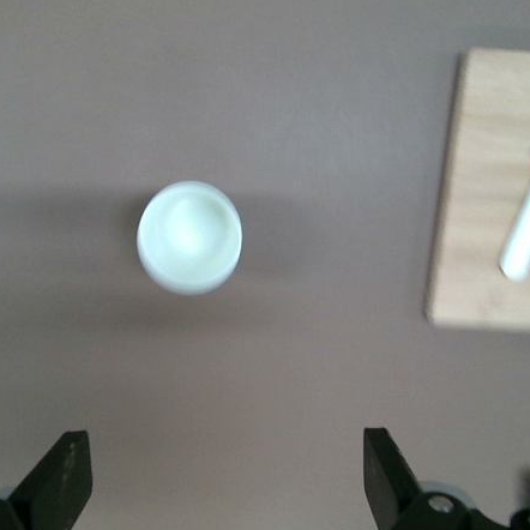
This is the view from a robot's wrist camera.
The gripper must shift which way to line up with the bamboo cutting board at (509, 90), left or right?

right

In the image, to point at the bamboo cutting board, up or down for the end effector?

up

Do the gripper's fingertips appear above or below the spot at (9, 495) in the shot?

above

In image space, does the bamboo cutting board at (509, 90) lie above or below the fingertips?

above

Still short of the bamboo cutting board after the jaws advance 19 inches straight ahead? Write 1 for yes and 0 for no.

0

